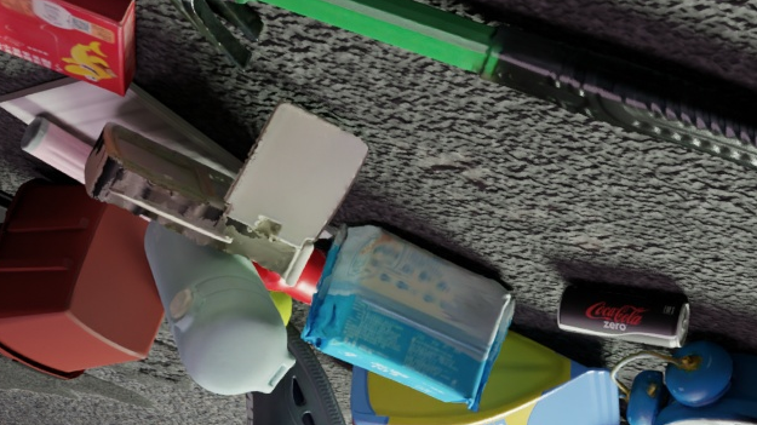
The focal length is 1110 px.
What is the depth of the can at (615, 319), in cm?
74.1
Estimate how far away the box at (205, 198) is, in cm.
66.6
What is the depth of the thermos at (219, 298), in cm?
72.3
